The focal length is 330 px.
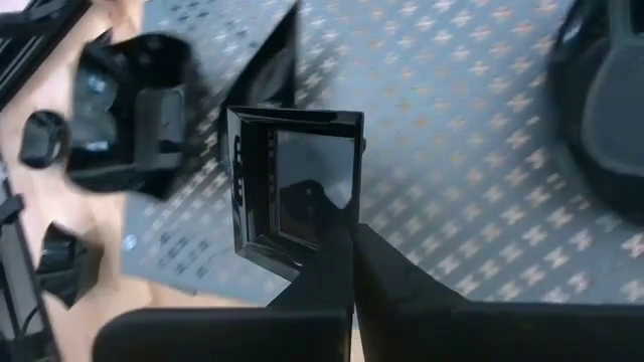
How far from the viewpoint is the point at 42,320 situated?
46.2 centimetres

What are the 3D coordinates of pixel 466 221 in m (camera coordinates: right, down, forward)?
(0.063, 0.016, 0.138)

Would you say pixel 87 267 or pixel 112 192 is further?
pixel 87 267

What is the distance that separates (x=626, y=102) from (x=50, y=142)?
23.22 inches

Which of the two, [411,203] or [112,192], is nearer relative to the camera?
[411,203]

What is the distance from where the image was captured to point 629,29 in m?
0.11

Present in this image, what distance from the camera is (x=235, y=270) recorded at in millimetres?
180

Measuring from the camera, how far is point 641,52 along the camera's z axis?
0.378 ft

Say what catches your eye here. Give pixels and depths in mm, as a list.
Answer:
- small square black plate (302, 181): 135 mm

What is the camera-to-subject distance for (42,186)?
0.48 meters

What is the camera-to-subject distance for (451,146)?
14.3cm

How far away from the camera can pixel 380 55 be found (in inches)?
6.26

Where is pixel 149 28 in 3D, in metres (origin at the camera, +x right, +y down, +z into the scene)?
(-0.115, -0.105, 0.220)

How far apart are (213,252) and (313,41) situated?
129 mm

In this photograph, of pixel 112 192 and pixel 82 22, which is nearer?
pixel 112 192

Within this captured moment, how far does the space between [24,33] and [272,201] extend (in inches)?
21.49

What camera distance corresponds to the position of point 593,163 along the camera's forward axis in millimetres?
122

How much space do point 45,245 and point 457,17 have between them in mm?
516
